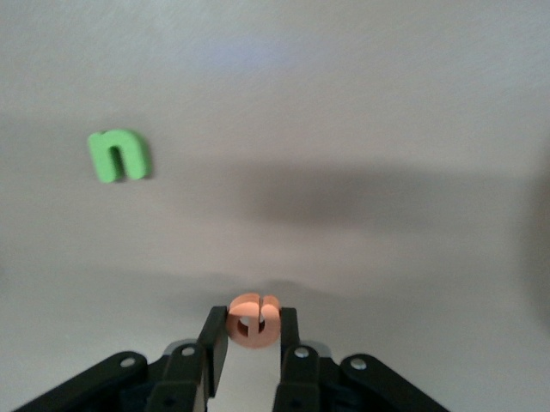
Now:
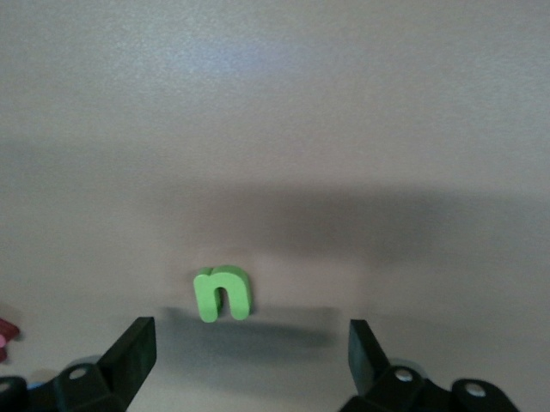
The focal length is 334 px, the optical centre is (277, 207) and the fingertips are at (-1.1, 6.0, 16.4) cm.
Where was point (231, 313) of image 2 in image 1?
[126, 172]
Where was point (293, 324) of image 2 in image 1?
[198, 196]
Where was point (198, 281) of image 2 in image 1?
[92, 140]
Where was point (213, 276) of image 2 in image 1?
[106, 135]
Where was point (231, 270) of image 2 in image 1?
[124, 131]
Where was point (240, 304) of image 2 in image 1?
[133, 162]
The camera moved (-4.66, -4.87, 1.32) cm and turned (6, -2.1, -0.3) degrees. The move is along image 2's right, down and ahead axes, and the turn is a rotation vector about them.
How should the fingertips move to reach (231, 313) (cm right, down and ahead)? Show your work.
Match in image 1: (126, 172)
Lens distortion: small
Corrected for the turn = (126, 172) rotated by (-6, 2.1, 0.3) degrees = (141, 207)
Parallax in y = 207 - 313 = -106 px
Pixels from centre = 207 - 207 = 0 px
Depth = (focal length * move down - pixels from centre * move ahead) / parallax = (334 * (-4.87) - 0 * 1.32) / (-106) = (-1626.58 - 0) / (-106) = -1626.58 / (-106) = 15.3 cm
Right of the camera = (x - centre x) * depth / focal length = (231 - 277) * 15.3 / 334 = -2.1 cm
Down from the camera = (y - centre y) * depth / focal length = (313 - 207) * 15.3 / 334 = 4.9 cm
Offset = (right, down, depth) - fingertips = (-2.1, 4.9, 15.3) - (-1.1, 6.0, 16.4) = (-1.0, -1.1, -1.1) cm
Would the fingertips close on that exact spot? maybe
